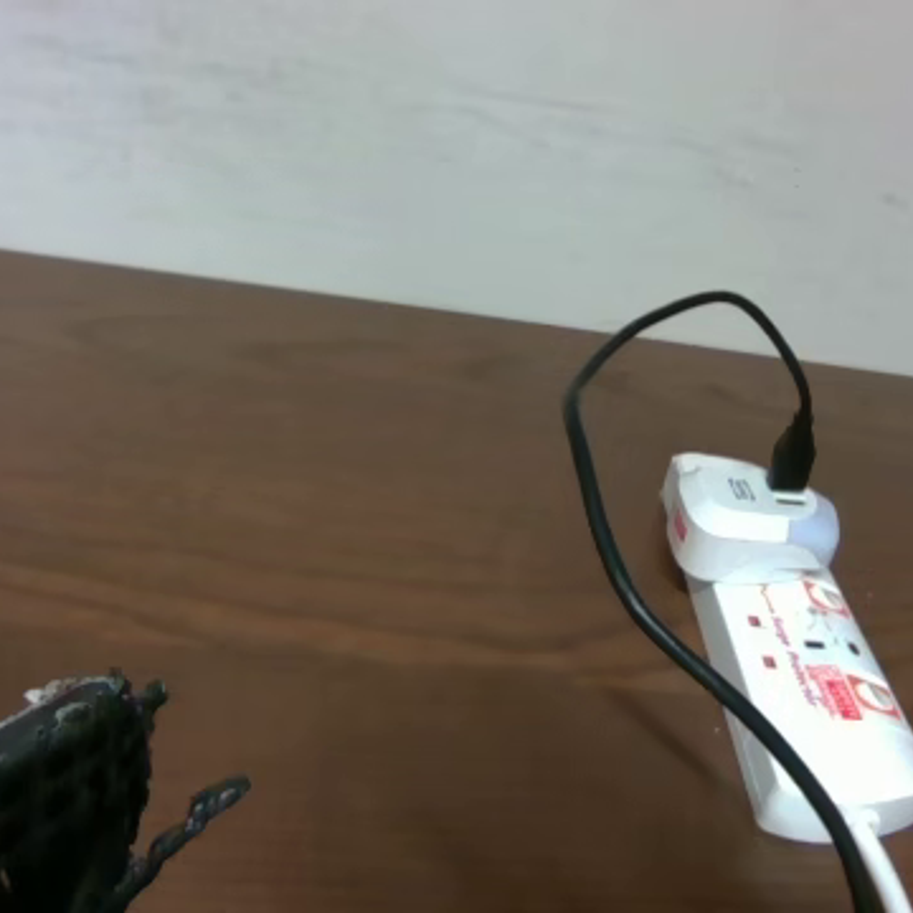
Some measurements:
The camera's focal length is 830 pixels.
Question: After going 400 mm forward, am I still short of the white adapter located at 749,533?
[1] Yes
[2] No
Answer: 2

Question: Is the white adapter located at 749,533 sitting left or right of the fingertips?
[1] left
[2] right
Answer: 2

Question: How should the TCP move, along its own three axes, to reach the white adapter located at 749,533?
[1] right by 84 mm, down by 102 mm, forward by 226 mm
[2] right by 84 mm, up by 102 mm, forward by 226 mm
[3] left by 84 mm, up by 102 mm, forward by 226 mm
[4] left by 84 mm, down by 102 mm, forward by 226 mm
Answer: 1

